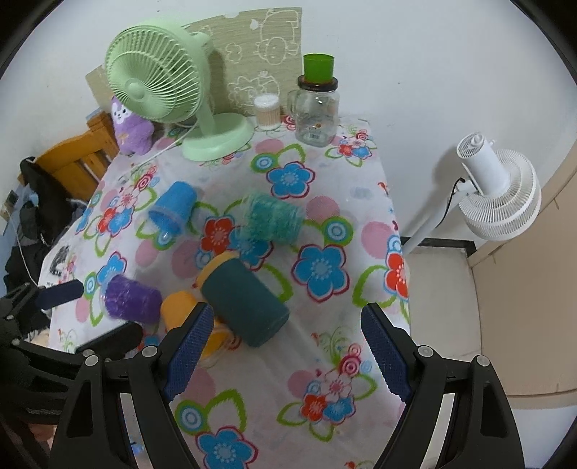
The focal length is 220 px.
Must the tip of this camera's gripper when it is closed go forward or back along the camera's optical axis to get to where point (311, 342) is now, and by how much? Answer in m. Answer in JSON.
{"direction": "forward", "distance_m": 0.131}

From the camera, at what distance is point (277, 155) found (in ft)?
1.348

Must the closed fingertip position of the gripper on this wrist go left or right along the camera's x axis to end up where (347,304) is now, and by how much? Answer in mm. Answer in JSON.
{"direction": "right", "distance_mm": 79}

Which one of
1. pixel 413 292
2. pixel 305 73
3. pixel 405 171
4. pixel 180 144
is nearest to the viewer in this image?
pixel 305 73

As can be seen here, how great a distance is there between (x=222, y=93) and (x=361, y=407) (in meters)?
0.667

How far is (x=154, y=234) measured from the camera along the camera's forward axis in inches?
13.65

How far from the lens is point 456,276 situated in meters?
1.010

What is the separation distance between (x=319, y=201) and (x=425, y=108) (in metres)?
0.423

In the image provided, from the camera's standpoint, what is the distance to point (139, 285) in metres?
0.260

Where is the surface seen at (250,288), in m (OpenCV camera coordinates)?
(-0.040, 0.046, 0.243)

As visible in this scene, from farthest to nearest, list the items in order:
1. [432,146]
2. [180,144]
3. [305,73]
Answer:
[432,146]
[180,144]
[305,73]

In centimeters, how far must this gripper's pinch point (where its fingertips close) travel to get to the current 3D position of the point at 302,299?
16.1

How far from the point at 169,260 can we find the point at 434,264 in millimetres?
1258

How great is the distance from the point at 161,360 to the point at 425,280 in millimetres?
1255

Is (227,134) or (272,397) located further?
(227,134)

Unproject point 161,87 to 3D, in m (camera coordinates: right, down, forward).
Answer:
(-0.180, -0.230, 0.221)

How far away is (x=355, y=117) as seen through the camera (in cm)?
47.4

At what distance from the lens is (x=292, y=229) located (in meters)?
0.283

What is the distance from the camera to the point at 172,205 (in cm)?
29.3

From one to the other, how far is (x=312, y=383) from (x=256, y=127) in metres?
0.512

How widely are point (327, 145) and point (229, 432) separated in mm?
522

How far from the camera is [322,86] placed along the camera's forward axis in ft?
0.982

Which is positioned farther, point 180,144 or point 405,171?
point 405,171

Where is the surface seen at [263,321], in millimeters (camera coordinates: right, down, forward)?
(-24, 79, 226)

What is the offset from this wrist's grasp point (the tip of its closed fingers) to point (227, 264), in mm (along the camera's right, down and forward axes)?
(-71, -16, 125)

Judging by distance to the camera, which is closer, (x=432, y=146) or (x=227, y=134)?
(x=227, y=134)

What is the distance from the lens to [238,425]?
212 mm
